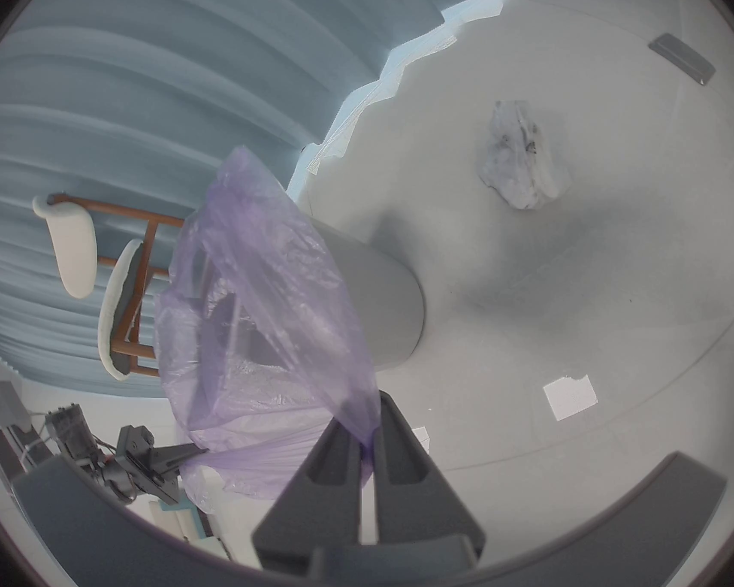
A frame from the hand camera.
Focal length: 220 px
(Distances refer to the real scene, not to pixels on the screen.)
What is the direct line distance between the spot at pixel <348, 254> and the spot at pixel <469, 257>? Use a full sentence. Answer: A straight line from the spot at pixel <348, 254> to the spot at pixel <469, 257> would be 149 mm long.
What is the direct line distance between the spot at pixel <356, 152> and the spot at pixel <372, 238>? Use a full sentence. Answer: A straight line from the spot at pixel <356, 152> to the spot at pixel <372, 238> would be 228 mm long.
What is the direct line distance between the spot at pixel <291, 125> and the spot at pixel <405, 248>? Use a full sentence. Answer: A straight line from the spot at pixel <291, 125> to the spot at pixel <405, 248> would be 472 mm long.
Where along the depth axis is the spot at pixel <372, 238>, counting from the camera? Use a full sentence. Answer: From the viewpoint of this photo, the spot at pixel <372, 238> is 385 mm away.
For this image, determine the depth of the spot at pixel <291, 125>. Use a full sentence. Answer: The camera depth at the spot at pixel <291, 125> is 475 mm.
Can you tell me which is farther away, the spot at pixel <514, 115> or the spot at pixel <405, 248>? Use a full sentence. Answer: Of the spot at pixel <514, 115> and the spot at pixel <405, 248>, the more remote from the camera is the spot at pixel <405, 248>.
